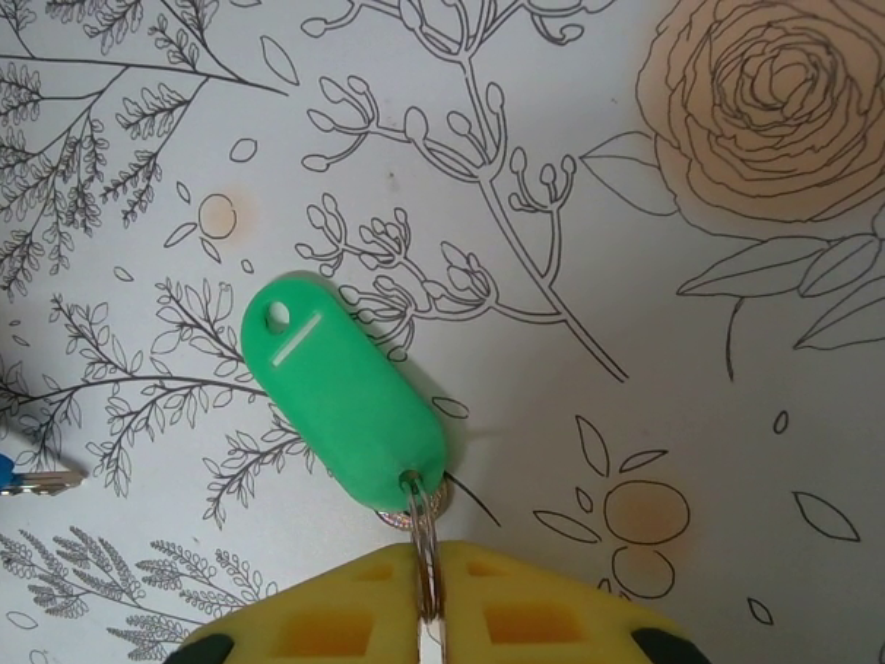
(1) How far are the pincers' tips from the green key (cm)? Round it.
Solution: 3
